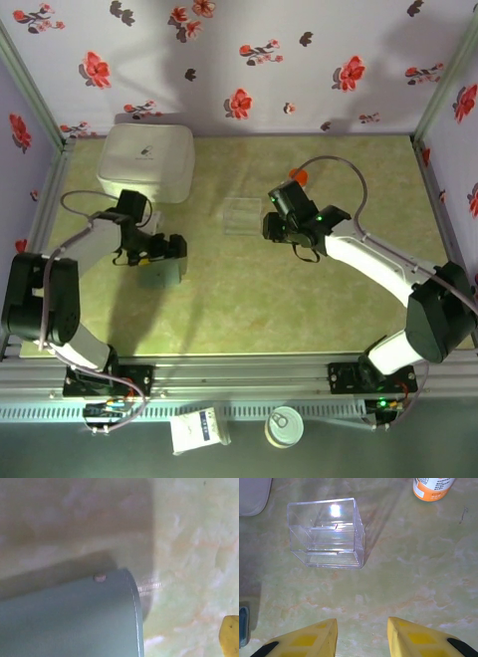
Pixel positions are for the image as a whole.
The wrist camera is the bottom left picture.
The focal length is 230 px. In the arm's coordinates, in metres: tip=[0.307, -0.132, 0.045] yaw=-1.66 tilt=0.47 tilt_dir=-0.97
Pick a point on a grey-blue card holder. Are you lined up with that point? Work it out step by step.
Grey-blue card holder: pixel (65, 634)
Where the gripper would land: (89, 594)
Error right in the picture ≈ -0.014 m
Error up in the picture ≈ -0.014 m
Picture right, in the arm's axes = (cos(yaw), sin(yaw)) = (cos(-1.66), sin(-1.66)) = (-0.089, -0.996)
Picture up, in the arm's axes = (-sin(yaw), cos(yaw)) = (0.996, -0.089)
Move = error right × picture right + error up × picture up = -0.014 × (-0.089, -0.996) + (-0.014) × (0.996, -0.089) = (-0.013, 0.015) m
New position = tip + move = (0.307, -0.132) + (-0.013, 0.015) = (0.294, -0.117) m
Length of the move = √((-0.013)² + 0.015²) = 0.01985 m
Lined up (within 0.02 m)? 0.01985 < 0.02, so yes
